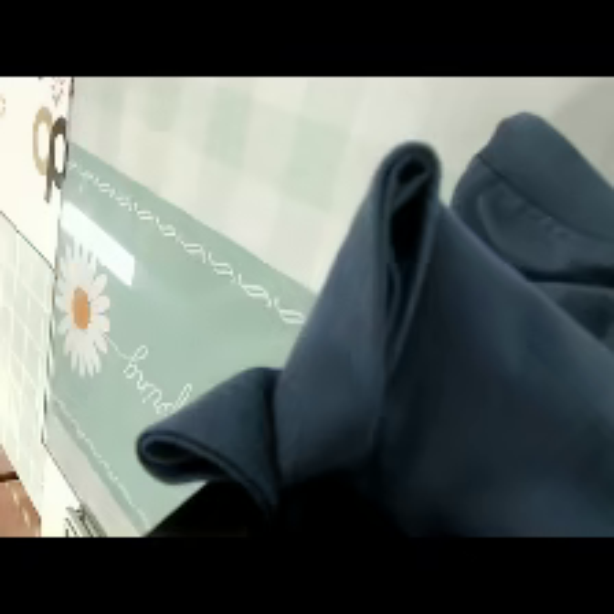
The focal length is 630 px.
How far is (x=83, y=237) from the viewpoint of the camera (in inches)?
21.41

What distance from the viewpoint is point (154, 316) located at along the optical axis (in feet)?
1.48

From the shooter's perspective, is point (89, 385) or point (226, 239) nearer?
point (226, 239)

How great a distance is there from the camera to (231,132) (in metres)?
0.35

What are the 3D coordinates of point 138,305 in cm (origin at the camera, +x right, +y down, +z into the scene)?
(-9.7, -2.7, 47.3)

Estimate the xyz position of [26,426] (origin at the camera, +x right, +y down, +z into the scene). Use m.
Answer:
(-0.293, 0.104, 0.765)

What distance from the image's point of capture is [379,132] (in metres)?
0.26

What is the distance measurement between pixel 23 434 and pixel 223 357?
0.49 m

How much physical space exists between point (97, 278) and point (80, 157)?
10.1 centimetres

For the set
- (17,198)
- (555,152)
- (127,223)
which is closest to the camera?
(555,152)

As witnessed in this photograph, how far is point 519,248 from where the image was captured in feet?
0.72

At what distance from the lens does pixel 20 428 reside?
785 millimetres

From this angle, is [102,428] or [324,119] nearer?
[324,119]

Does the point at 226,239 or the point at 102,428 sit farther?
the point at 102,428

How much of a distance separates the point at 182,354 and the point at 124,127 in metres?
0.17

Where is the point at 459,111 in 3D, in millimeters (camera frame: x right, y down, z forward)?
(71, -85, 233)

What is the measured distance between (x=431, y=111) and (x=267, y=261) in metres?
0.12

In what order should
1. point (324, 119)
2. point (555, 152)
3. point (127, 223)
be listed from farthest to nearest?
point (127, 223) → point (324, 119) → point (555, 152)

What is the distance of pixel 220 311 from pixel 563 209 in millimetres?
213

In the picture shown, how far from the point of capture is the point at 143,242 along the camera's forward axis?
45.2 cm

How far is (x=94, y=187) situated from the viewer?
511 millimetres

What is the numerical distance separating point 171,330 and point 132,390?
0.289 feet

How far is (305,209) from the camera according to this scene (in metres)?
0.31
